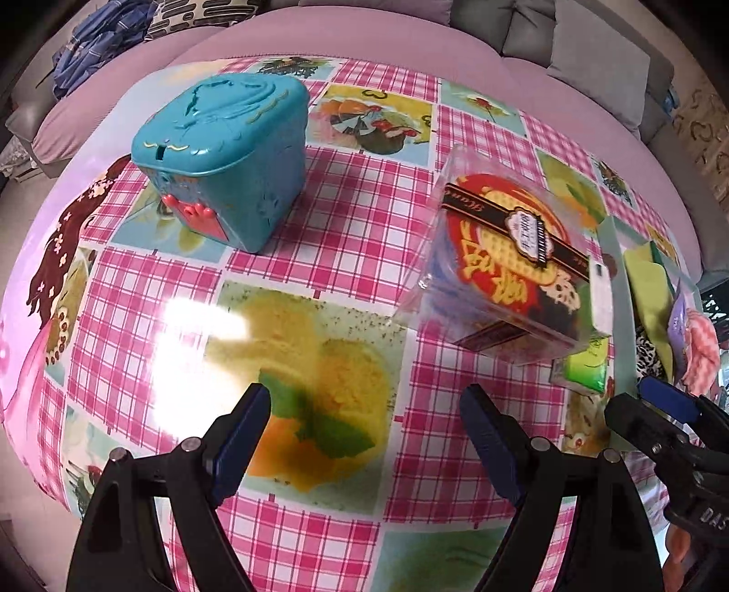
Input: If I'm looking through this camera, how far away is the spot at (191, 254)?
Output: The depth is 158 mm.
Input: Q: distance between the spot at (265, 483) and the spot at (129, 268)?
Output: Close to 173 mm.
Input: Which of the spot at (129, 268) and the spot at (248, 203) is at the greater distance from the camera?
Output: Probably the spot at (129, 268).
